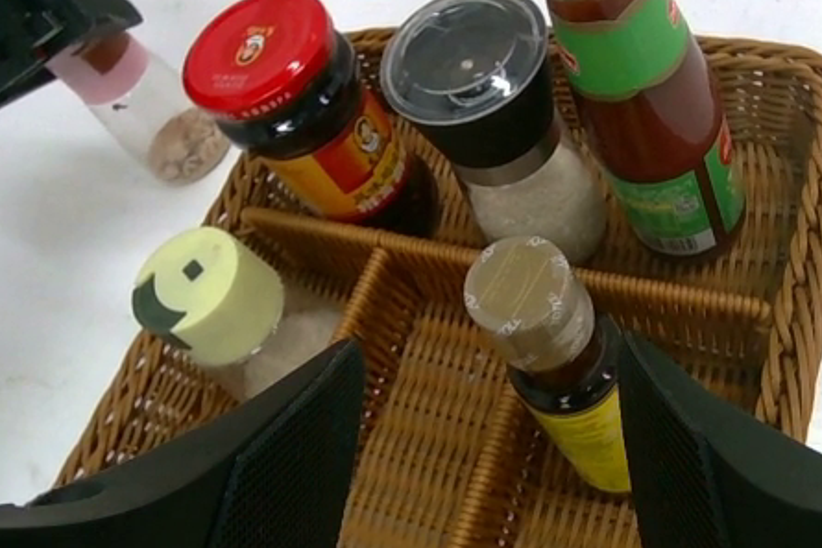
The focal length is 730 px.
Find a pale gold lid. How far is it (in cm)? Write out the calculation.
Pixel: (523, 294)
Opposite edges: (487, 247), (572, 359)
Size in the image = √((572 − 487)² + (359 − 247)²) = 141 px
Physical size ≈ 3.7 cm
Depth = focal length × physical size / size in the image = 730 × 3.7 / 141 = 19.2 cm
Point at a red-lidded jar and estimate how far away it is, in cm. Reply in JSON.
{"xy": [270, 69], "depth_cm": 28.0}
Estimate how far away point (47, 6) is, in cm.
33.0
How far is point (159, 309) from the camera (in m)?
0.27
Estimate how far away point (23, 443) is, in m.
0.41
